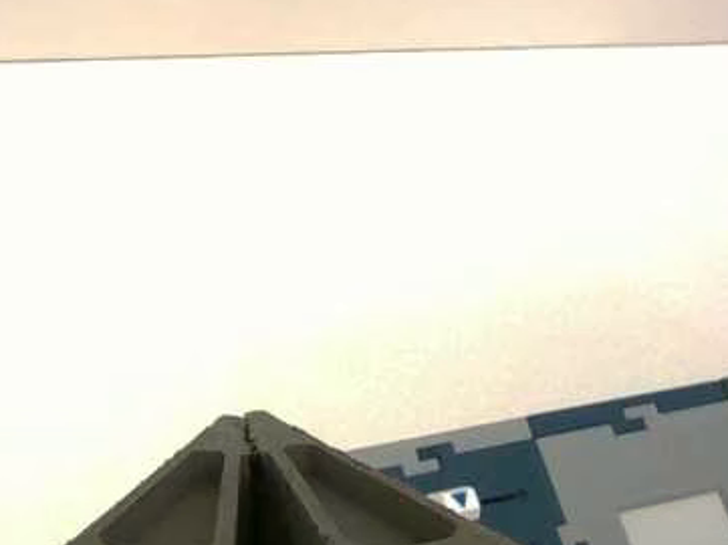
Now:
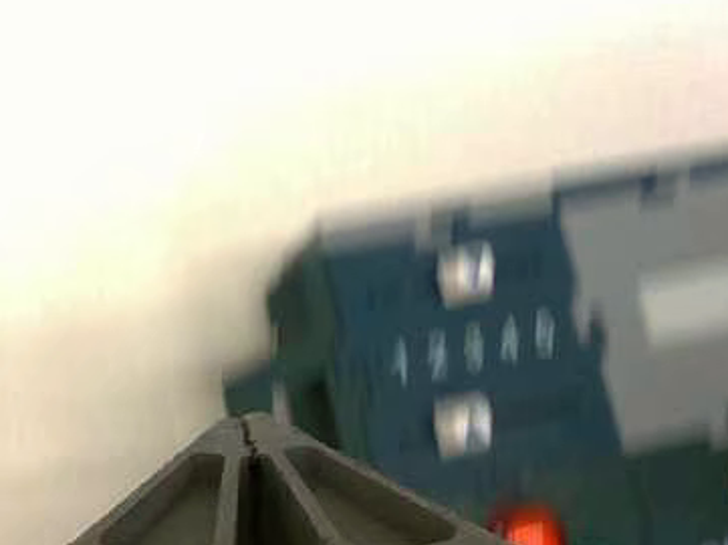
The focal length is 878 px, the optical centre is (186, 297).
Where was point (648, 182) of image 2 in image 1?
[618, 406]
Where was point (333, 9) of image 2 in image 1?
[321, 261]
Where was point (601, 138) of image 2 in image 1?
[575, 374]
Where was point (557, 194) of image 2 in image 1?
[534, 418]
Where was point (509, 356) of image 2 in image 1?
out of view
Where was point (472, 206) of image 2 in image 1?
[456, 430]
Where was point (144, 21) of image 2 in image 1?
[150, 273]
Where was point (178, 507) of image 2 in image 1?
on the gripper
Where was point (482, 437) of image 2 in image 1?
out of view
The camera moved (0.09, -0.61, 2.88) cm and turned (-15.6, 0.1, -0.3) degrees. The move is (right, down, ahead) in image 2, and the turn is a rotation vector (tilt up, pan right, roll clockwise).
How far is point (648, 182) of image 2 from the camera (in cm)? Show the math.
In image 1: (618, 406)
Lens distortion: small
With the camera's turn undone = (618, 406) rotated by (15.6, -0.1, 0.3) degrees = (617, 168)
Parallax in x = 617 - 648 = -31 px
Pixels from centre = 617 - 186 = 431 px
Depth = (focal length * move right - pixels from centre * move ahead) / parallax = (878 * 0.09 - 431 * 2.88) / (-31) = (79.02 - 1241.28) / (-31) = -1162.26 / (-31) = 37.5 cm
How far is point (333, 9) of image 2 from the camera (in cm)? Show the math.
In image 1: (321, 261)
Lens distortion: small
With the camera's turn undone = (321, 261) rotated by (15.6, -0.1, 0.3) degrees = (327, 13)
Parallax in x = 327 - 333 = -6 px, too small to triangulate
Depth by eye: about 46.0 cm
